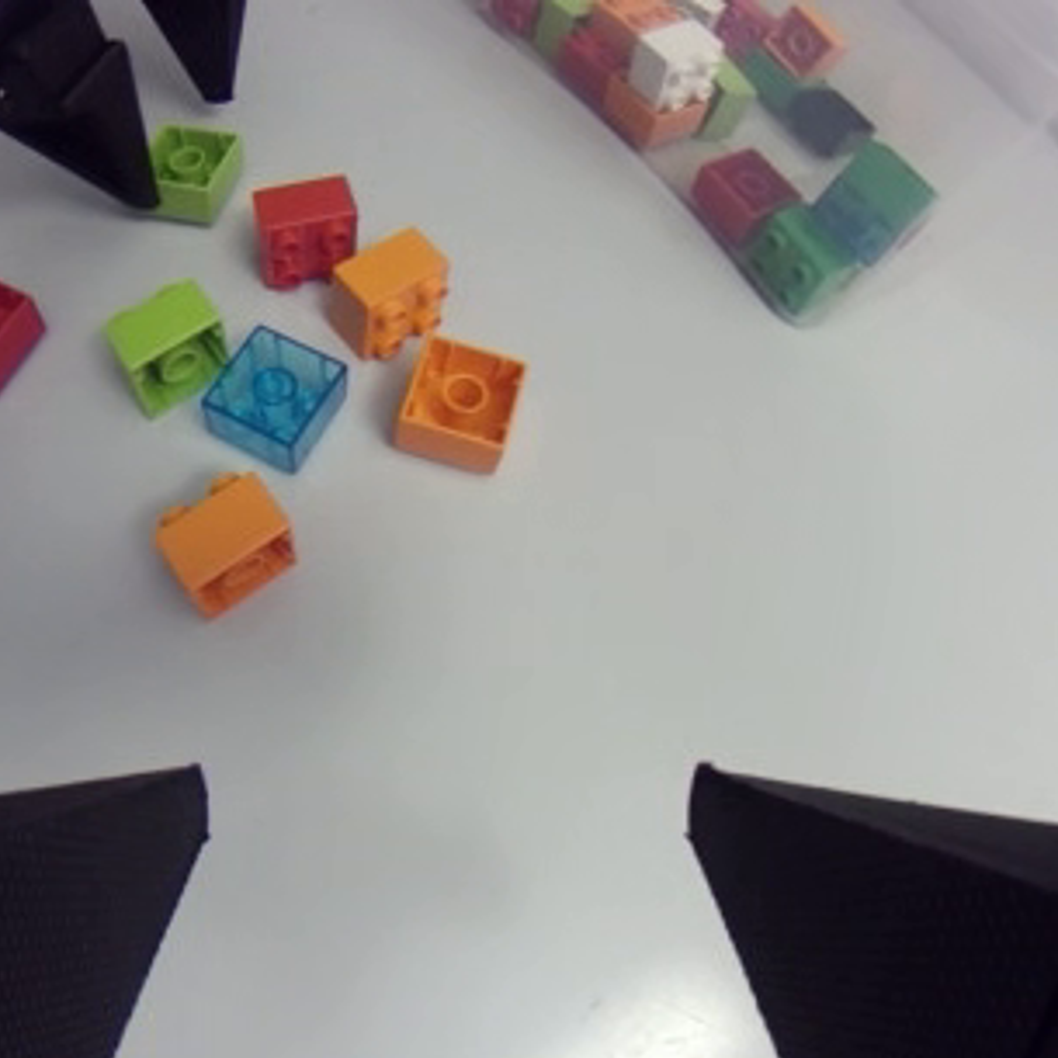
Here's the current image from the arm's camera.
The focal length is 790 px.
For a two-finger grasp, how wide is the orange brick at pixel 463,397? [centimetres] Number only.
3.2

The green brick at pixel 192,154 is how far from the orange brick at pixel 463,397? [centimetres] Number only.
14.0

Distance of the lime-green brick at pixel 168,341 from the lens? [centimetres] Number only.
20.8

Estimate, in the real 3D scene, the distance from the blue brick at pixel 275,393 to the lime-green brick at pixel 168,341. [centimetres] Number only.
3.6

